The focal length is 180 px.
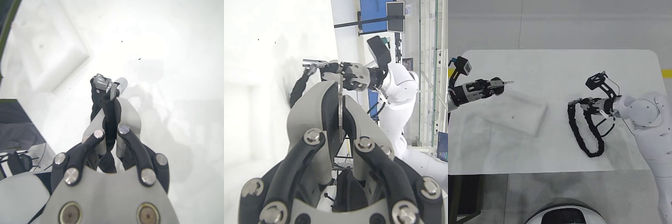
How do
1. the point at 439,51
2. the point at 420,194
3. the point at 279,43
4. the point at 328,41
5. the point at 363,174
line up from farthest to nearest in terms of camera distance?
the point at 439,51 > the point at 328,41 > the point at 279,43 > the point at 363,174 > the point at 420,194

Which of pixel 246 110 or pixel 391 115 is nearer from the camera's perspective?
pixel 246 110

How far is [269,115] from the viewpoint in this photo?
35.5cm

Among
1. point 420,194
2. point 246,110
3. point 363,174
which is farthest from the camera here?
point 246,110

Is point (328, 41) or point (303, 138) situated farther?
point (328, 41)

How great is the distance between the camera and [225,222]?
0.25m

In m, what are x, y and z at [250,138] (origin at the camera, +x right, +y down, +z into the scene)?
(-0.141, 0.044, 0.300)

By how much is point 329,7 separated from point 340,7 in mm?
2705

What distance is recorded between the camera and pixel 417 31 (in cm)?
448.2

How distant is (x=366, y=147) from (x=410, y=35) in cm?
531.6

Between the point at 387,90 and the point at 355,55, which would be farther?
the point at 355,55

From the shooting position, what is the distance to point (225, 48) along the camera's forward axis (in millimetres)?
265

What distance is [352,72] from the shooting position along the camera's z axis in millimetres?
427

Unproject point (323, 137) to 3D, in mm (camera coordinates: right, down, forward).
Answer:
(-6, 13, 94)

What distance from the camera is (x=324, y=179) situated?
0.331 feet

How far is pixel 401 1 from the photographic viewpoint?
2.00 m

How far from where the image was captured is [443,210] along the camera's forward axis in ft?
0.22

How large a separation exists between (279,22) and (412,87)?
383 mm

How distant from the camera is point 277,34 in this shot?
15.38 inches

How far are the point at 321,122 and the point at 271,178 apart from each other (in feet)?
0.12

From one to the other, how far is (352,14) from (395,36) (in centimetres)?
106.1

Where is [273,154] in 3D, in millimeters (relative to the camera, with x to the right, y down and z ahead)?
(-123, 82, 363)

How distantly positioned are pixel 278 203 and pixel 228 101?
0.25 metres
